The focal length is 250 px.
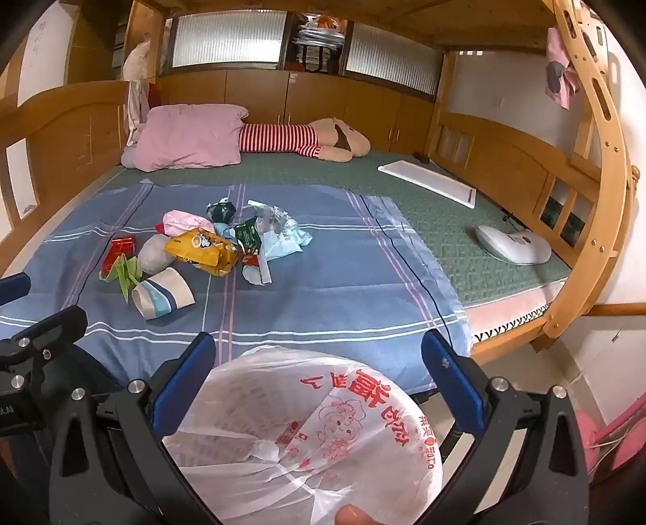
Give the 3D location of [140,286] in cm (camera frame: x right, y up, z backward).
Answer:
(-26.9, -3.6, -30.2)

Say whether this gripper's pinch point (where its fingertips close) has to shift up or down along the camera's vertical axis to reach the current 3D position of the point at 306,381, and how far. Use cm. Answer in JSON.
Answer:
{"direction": "down", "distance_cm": 10.2}

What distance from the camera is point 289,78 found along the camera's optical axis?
1199 mm

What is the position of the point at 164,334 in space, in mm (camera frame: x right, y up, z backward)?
(-222, -103, -296)

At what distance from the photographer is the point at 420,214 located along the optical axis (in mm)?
760

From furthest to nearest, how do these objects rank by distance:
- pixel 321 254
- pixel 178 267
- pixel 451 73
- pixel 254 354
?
pixel 451 73, pixel 321 254, pixel 178 267, pixel 254 354

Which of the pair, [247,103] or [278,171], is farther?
[247,103]

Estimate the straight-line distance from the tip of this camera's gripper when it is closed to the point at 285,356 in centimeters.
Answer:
15.2

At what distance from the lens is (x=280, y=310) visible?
0.370 meters

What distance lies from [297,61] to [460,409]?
71.28 inches

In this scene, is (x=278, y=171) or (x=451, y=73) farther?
(x=451, y=73)

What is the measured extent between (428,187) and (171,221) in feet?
3.337

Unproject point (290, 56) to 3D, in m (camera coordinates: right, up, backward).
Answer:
(-0.191, 1.329, -1.192)

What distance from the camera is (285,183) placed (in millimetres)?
811

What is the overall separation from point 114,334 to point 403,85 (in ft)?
6.330

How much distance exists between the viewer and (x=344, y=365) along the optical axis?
0.253 m

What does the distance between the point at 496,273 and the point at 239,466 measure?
71.1 cm

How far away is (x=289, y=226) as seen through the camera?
1.602ft

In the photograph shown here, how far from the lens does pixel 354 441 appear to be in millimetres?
250

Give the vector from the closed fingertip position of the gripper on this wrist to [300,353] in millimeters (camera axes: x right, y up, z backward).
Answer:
(-22, -65, -137)

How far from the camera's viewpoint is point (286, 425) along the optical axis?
0.338 metres

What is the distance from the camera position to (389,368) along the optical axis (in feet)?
1.091

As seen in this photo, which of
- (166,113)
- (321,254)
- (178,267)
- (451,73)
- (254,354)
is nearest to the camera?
(254,354)

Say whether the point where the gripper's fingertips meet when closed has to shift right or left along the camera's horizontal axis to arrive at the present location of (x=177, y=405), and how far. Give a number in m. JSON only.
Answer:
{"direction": "left", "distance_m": 0.050}

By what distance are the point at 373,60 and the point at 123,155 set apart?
5.182ft

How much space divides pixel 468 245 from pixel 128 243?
0.874 meters
